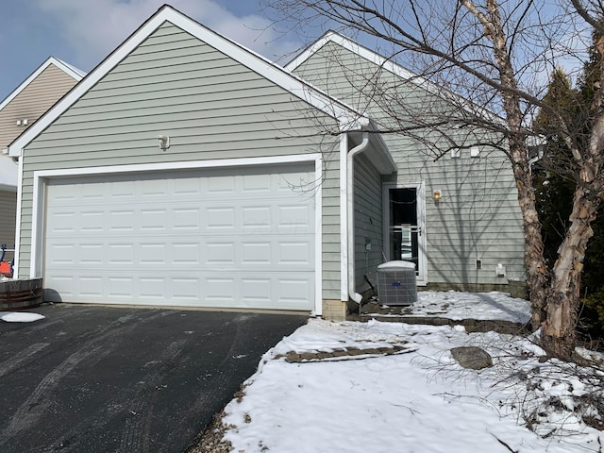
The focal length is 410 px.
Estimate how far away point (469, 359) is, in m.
3.977
